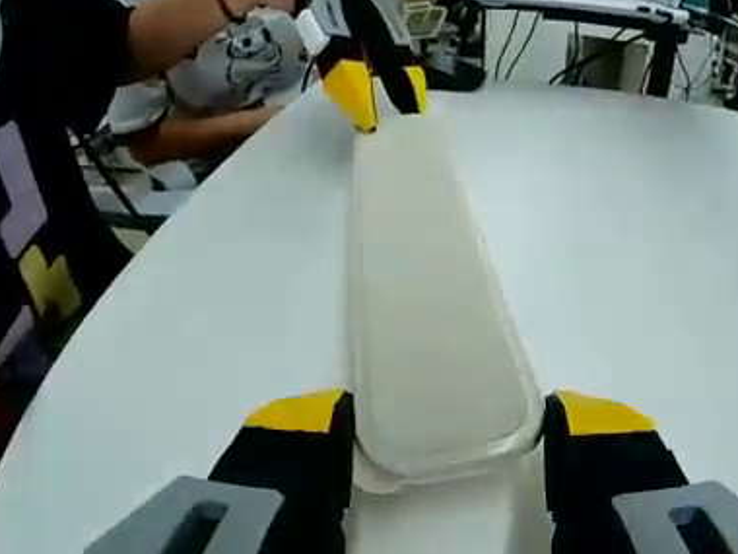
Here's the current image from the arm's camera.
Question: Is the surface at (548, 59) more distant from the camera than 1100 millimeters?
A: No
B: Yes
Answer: B: Yes

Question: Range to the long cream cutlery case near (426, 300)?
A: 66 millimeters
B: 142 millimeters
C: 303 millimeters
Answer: B: 142 millimeters

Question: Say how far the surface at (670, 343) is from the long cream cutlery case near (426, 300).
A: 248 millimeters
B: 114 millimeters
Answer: B: 114 millimeters

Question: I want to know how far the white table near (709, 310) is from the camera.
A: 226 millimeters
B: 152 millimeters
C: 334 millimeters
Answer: B: 152 millimeters

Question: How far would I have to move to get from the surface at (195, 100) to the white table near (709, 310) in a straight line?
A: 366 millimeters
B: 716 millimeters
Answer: B: 716 millimeters

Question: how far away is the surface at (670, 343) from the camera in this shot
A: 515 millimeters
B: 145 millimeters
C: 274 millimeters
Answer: B: 145 millimeters

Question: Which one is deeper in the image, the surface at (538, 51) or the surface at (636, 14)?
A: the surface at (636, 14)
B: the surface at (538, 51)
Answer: B: the surface at (538, 51)

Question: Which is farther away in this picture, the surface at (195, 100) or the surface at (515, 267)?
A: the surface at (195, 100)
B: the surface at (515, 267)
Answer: A: the surface at (195, 100)

